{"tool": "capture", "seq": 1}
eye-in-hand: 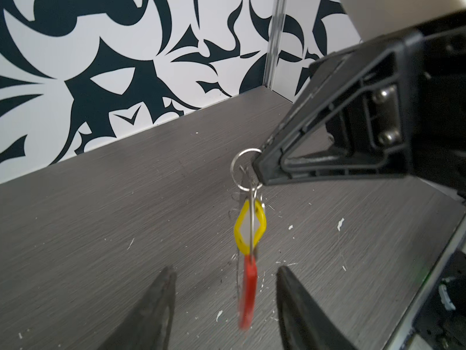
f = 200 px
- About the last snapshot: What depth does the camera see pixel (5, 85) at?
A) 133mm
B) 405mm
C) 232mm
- B)
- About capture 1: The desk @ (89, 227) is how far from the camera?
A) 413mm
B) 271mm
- A)
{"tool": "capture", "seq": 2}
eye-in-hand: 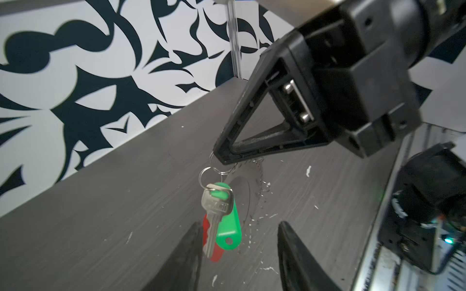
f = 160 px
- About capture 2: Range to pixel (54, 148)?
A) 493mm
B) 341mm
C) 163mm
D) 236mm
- A)
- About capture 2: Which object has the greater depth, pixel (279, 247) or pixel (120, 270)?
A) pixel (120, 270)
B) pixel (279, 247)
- A)
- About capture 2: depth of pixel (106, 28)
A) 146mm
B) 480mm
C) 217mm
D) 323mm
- B)
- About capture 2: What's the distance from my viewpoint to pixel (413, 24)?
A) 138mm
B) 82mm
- B)
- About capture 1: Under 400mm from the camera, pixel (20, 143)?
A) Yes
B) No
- B)
